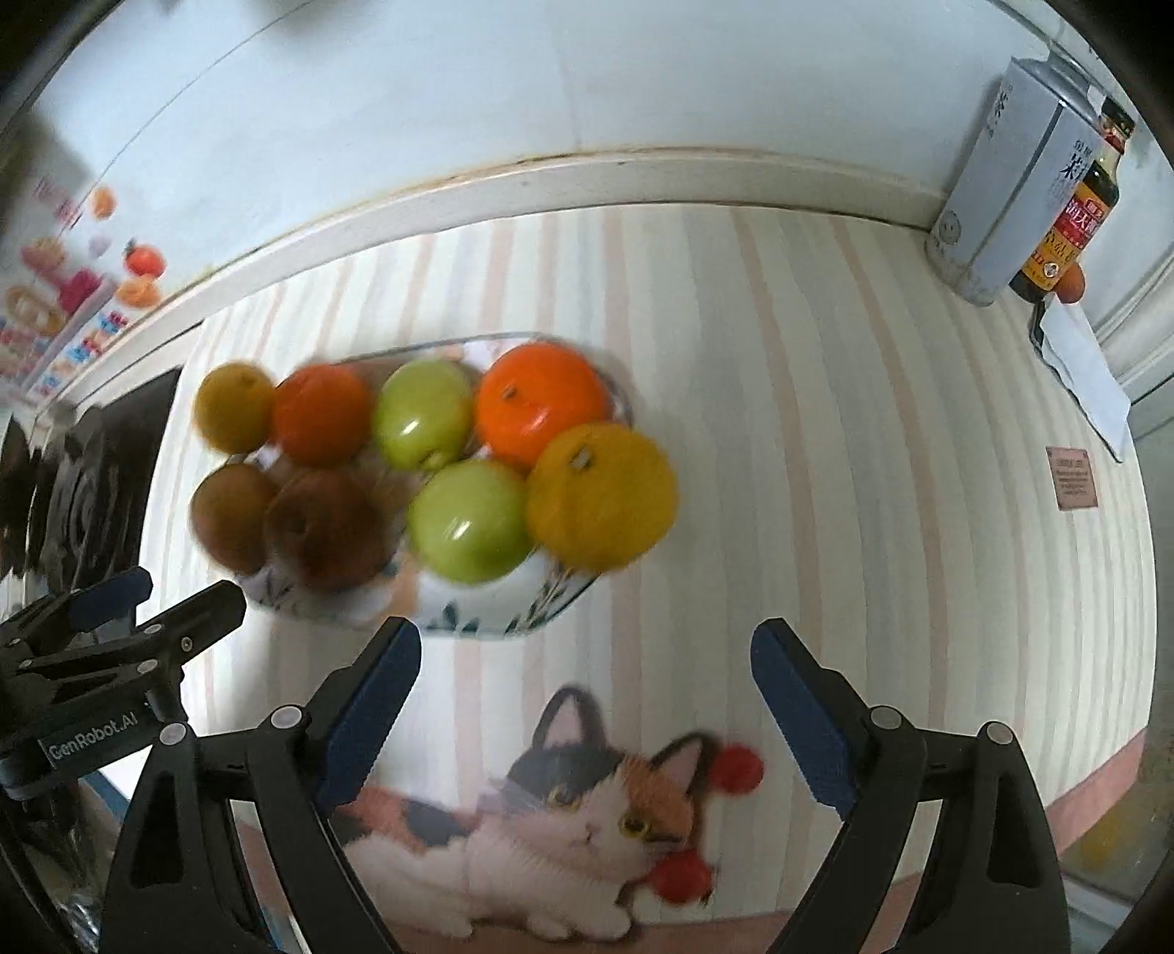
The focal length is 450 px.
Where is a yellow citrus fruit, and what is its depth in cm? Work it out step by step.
Location: (601, 488)
Edge pixels: (553, 554), (649, 438)
Span in the image = sqrt((649 - 553)**2 + (554 - 438)**2) = 151 px
Real span ~ 5.3 cm
Distance from the camera = focal length * real span / span in the image = 450 * 5.3 / 151 = 15.8 cm
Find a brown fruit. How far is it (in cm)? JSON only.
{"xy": [234, 494], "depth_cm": 19.6}
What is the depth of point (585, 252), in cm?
28.1
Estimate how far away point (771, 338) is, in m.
0.247
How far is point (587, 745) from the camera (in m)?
0.202
